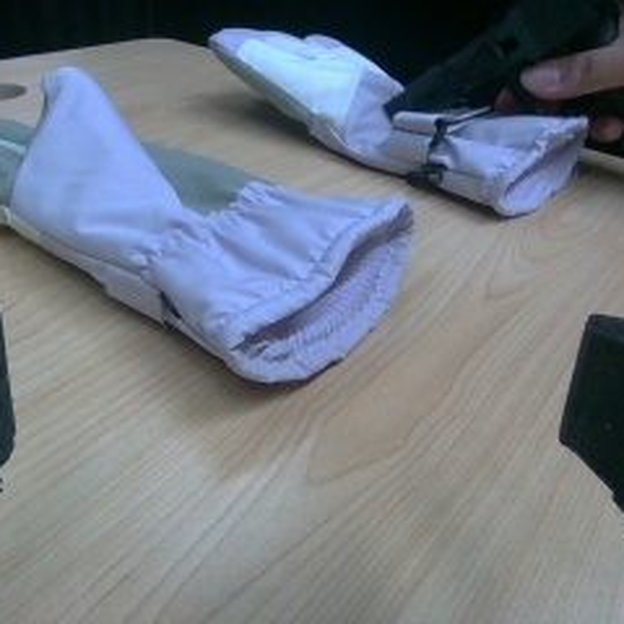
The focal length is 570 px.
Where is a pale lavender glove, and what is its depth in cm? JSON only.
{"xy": [500, 159], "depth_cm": 29.7}
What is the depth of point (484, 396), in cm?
19.0
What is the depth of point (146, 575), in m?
0.133
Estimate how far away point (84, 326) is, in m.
0.208
